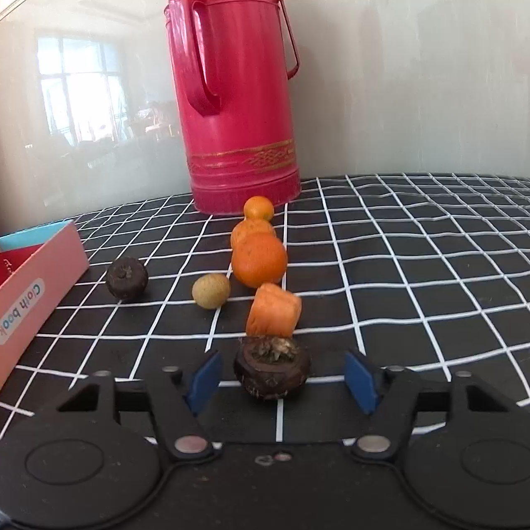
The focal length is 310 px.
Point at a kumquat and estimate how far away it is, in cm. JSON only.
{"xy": [258, 208], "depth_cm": 30.9}
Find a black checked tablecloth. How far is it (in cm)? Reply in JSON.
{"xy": [458, 271], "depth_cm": 22.0}
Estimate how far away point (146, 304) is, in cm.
22.7
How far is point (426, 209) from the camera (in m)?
0.323
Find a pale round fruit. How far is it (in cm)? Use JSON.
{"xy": [211, 291], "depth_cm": 20.3}
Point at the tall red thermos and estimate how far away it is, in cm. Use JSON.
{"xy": [241, 104], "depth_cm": 29.3}
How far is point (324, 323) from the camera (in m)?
0.191
